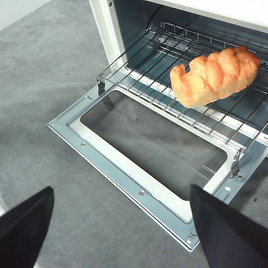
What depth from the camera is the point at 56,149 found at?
43.3cm

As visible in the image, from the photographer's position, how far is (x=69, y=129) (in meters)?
0.406

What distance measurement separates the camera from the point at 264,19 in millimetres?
214

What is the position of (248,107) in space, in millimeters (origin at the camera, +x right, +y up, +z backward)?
(174, 40, -394)

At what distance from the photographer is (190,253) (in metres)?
0.309

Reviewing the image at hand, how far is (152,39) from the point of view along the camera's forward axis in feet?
1.562

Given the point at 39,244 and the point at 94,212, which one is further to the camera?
the point at 94,212

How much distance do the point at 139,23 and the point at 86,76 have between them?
163 millimetres

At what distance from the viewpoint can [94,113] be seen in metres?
0.470

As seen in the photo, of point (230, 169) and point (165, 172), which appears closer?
point (230, 169)

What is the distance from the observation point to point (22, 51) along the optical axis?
0.636 m

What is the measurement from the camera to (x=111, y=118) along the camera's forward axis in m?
0.457

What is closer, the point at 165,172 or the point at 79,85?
the point at 165,172

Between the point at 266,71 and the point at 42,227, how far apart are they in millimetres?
410

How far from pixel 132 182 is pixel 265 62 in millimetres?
286

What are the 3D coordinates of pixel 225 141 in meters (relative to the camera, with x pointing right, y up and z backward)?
(0.122, -0.011, -0.345)

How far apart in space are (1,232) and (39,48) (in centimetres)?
63.8
